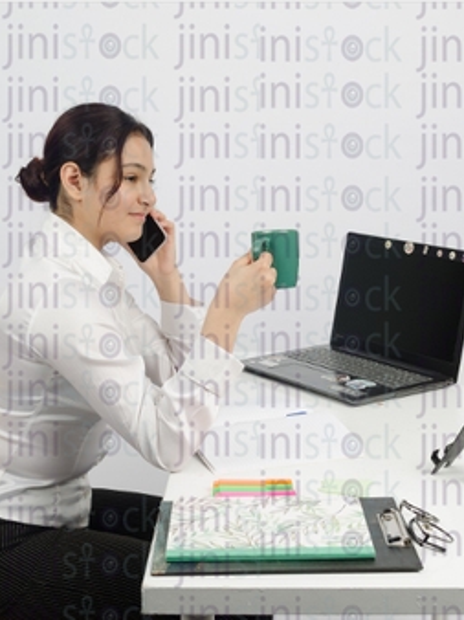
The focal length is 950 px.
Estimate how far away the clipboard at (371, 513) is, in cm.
111.4
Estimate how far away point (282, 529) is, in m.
1.182
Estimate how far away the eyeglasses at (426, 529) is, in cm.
119.4
